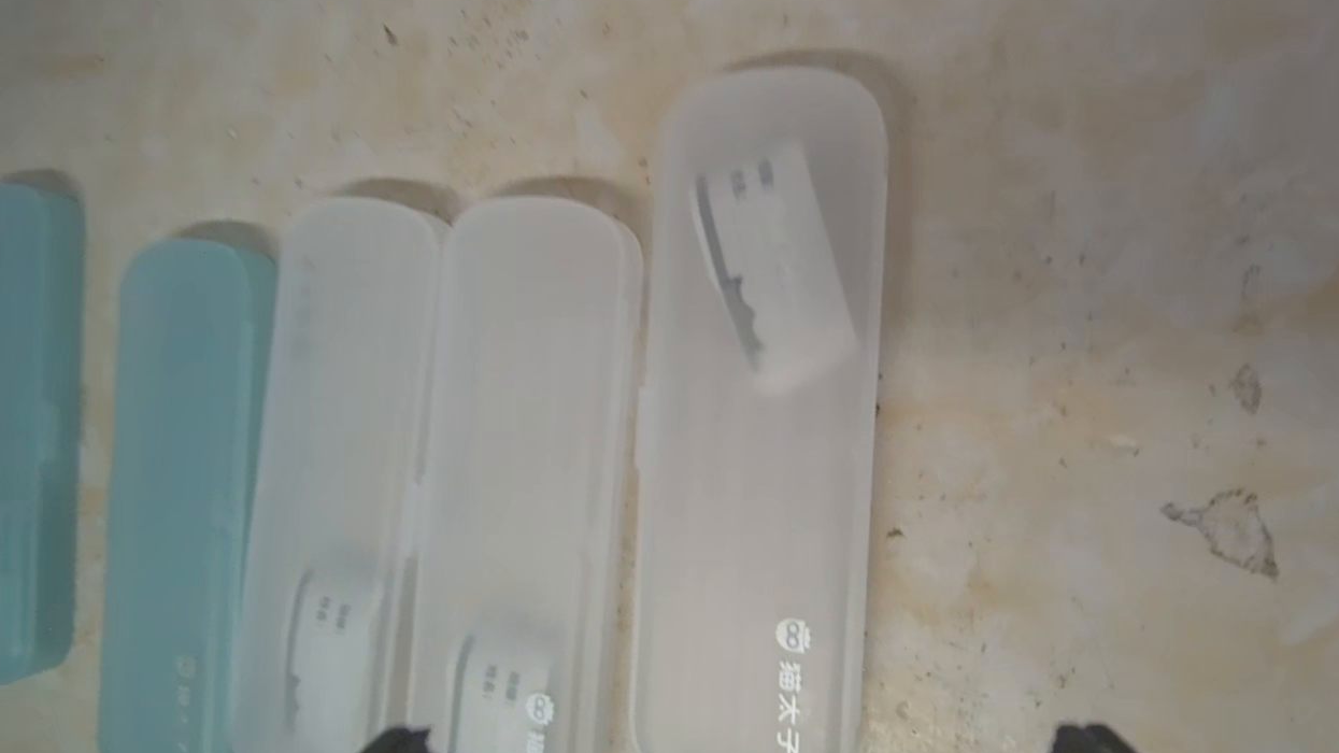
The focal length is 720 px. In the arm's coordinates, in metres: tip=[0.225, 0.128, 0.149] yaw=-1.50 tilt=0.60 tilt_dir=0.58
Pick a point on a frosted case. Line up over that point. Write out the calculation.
Frosted case: at (753, 443)
Where the gripper would land: (887, 514)
Gap right in the image ~ -0.044 m
Gap up in the image ~ 0.019 m
Image right, in the arm's axes = (cos(yaw), sin(yaw)) = (cos(-1.50), sin(-1.50)) = (0.071, -0.997)
Image up, in the arm's axes = (-sin(yaw), cos(yaw)) = (0.997, 0.071)
Move = gap right * image right + gap up * image up = -0.044 * (0.071, -0.997) + 0.019 * (0.997, 0.071) = (0.016, 0.045) m
Target = tip + move = (0.225, 0.128) + (0.016, 0.045) = (0.241, 0.173) m
Distance to move = sqrt(0.016**2 + 0.045**2) = 0.048 m
Lined up before moving (within 0.02 m)? 0.048 >= 0.02, so no
